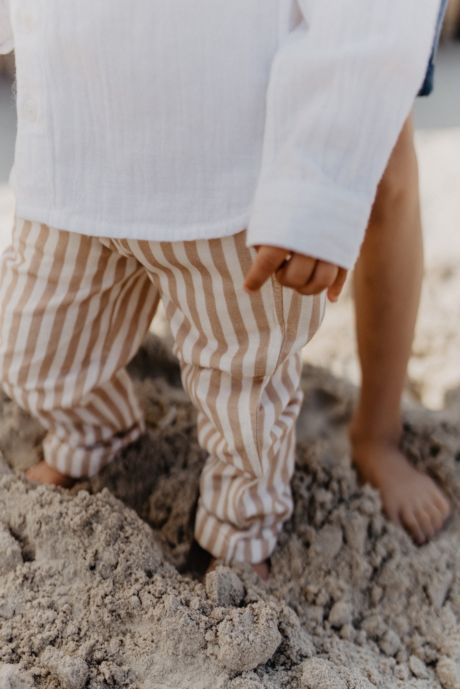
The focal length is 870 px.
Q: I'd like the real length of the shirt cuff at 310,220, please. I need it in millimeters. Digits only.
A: 86
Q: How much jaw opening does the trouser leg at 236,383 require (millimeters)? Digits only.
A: 106
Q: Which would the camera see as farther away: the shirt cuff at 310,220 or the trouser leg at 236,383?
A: trouser leg
